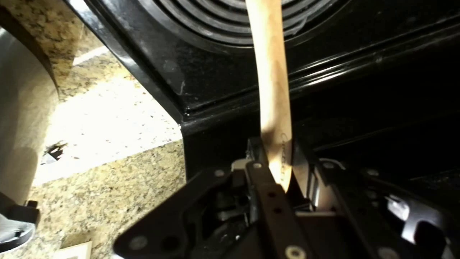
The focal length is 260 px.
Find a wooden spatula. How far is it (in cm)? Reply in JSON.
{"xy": [273, 86], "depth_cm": 15.7}
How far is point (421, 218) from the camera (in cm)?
10.0
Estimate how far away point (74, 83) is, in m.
0.352
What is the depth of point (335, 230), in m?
0.089
